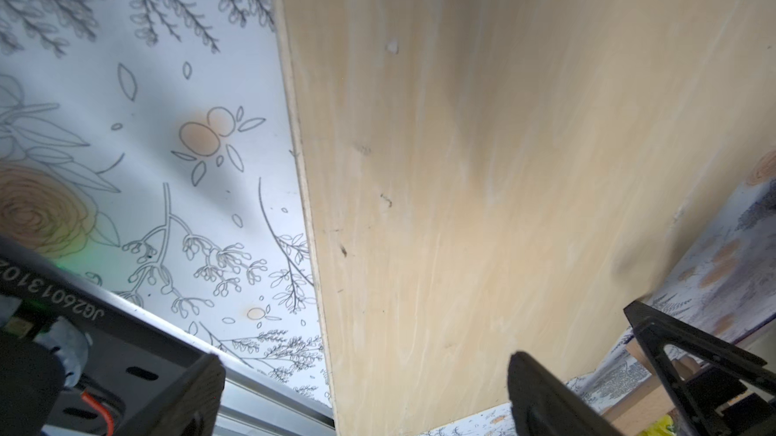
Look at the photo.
1. Find: distance between gripper tips and the board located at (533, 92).
0.121 metres.
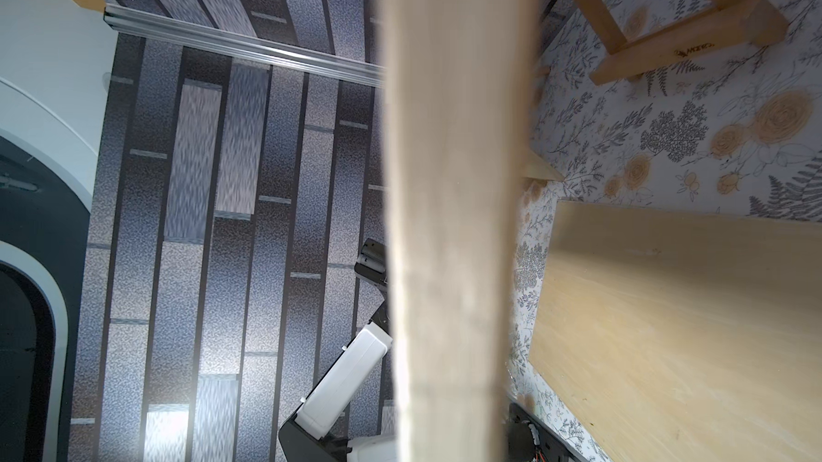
2. Find: distance between gripper tips and the board located at (707, 343).
0.316 metres.
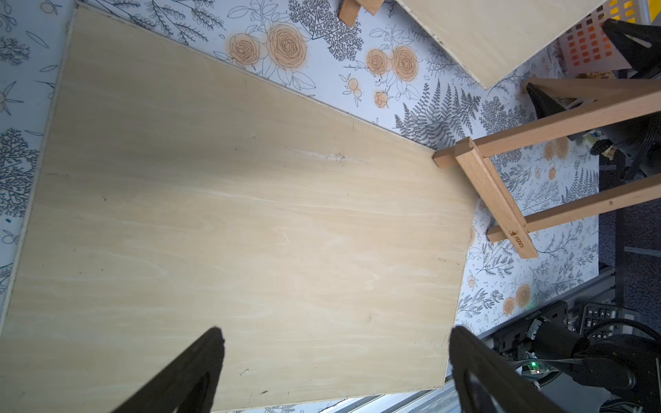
3. Find: distance between gripper tips and the board located at (228, 207).
0.163 metres.
